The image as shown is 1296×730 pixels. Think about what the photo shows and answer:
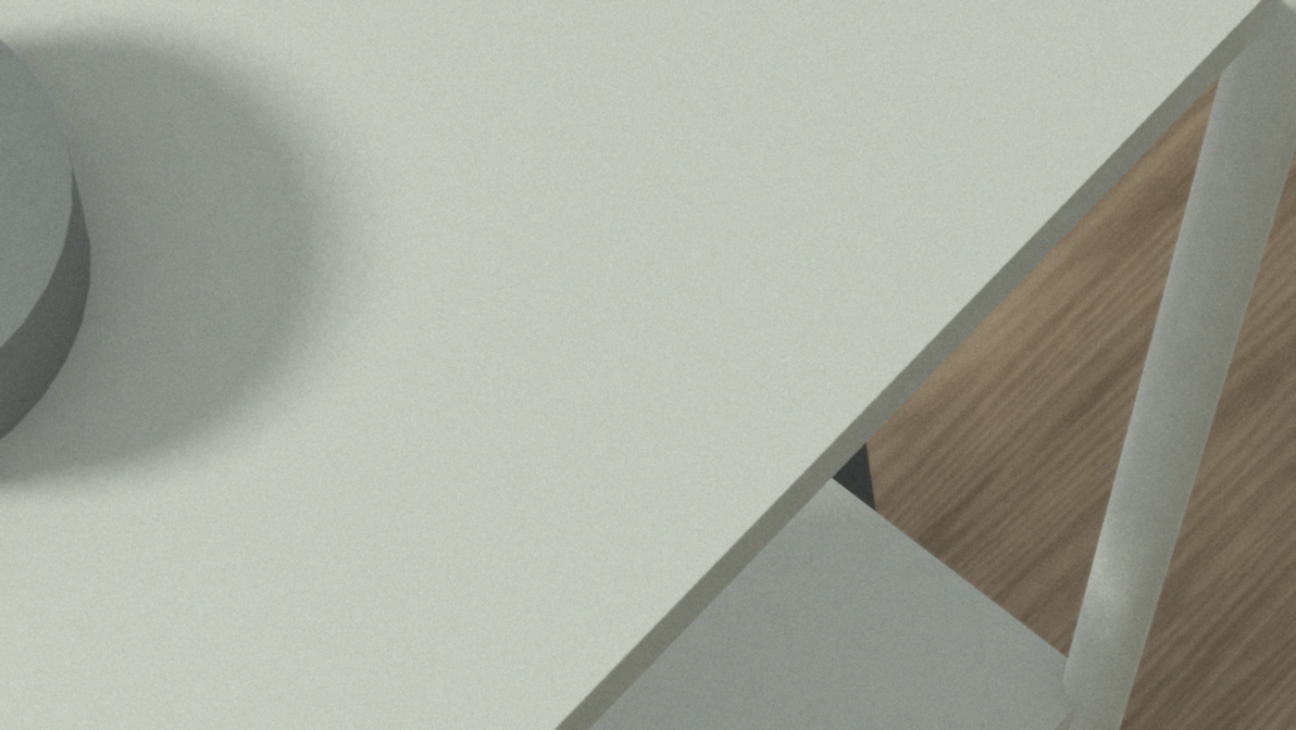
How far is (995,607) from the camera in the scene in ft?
2.40

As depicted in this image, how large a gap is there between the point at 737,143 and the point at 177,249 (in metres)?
0.08

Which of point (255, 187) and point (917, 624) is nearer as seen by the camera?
point (255, 187)

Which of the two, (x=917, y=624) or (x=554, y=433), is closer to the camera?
(x=554, y=433)

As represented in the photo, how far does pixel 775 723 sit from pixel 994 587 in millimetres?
580

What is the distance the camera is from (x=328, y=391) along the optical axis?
0.47 meters

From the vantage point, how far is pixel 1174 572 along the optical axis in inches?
50.89

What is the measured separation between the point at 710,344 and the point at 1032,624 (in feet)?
2.69

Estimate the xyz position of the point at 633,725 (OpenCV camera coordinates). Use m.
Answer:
(-0.003, 0.072, 0.717)

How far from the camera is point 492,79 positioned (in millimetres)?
499

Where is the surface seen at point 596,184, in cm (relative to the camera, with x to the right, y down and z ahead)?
(-0.7, -2.4, 49.1)

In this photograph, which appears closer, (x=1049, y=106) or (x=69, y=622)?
(x=69, y=622)

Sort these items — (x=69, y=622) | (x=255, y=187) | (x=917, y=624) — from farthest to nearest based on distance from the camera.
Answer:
(x=917, y=624)
(x=255, y=187)
(x=69, y=622)

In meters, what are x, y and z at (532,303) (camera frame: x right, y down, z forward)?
(-0.015, -0.008, 0.481)

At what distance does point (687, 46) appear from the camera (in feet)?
1.65

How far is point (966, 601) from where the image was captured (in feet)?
2.40

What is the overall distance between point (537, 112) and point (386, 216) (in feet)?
0.09

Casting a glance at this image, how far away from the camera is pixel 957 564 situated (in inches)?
50.91

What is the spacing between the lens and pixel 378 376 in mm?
475

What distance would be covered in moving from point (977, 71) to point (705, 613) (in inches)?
9.79

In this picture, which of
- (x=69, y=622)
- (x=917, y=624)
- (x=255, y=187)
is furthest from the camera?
(x=917, y=624)

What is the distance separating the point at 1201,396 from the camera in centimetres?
60.8
